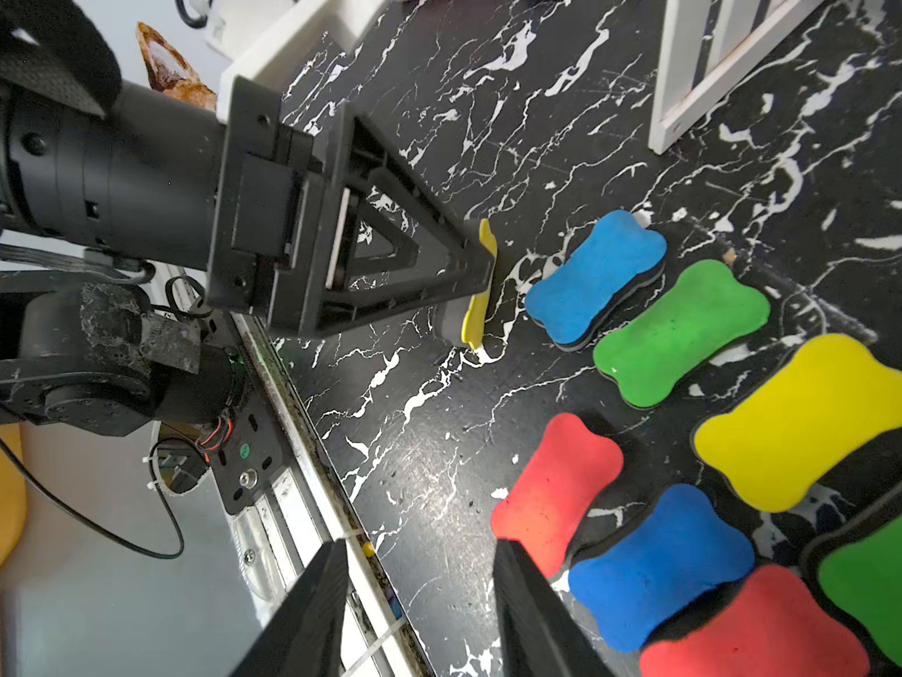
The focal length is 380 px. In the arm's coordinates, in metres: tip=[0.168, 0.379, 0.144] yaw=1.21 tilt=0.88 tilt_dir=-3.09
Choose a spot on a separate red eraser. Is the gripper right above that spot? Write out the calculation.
Separate red eraser: at (575, 464)
Spot straight below the gripper: (521, 520)
Offset right in the picture ≈ 0.028 m
Offset up in the picture ≈ 0.025 m
Picture right, in the arm's axes = (cos(yaw), sin(yaw)) = (cos(1.21), sin(1.21)) = (0.353, 0.936)
Picture up, in the arm's axes = (-sin(yaw), cos(yaw)) = (-0.936, 0.353)
Move = offset right × picture right + offset up × picture up = 0.028 × (0.353, 0.936) + 0.025 × (-0.936, 0.353) = (-0.014, 0.035) m
New position = tip + move = (0.168, 0.379) + (-0.014, 0.035) = (0.154, 0.414) m
Length of the move = √((-0.014)² + 0.035²) = 0.038 m
Lined up (within 0.02 m)? 0.038 ≥ 0.02, so no
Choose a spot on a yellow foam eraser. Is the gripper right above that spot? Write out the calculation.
Yellow foam eraser: at (834, 398)
Spot straight below the gripper: (521, 520)
Offset right in the picture ≈ 0.128 m
Offset up in the picture ≈ 0.047 m
Picture right, in the arm's axes = (cos(yaw), sin(yaw)) = (cos(1.21), sin(1.21)) = (0.353, 0.936)
Picture up, in the arm's axes = (-sin(yaw), cos(yaw)) = (-0.936, 0.353)
Move = offset right × picture right + offset up × picture up = 0.128 × (0.353, 0.936) + 0.047 × (-0.936, 0.353) = (0.001, 0.136) m
New position = tip + move = (0.168, 0.379) + (0.001, 0.136) = (0.169, 0.515) m
Length of the move = √(0.001² + 0.136²) = 0.136 m
Lined up (within 0.02 m)? 0.136 ≥ 0.02, so no
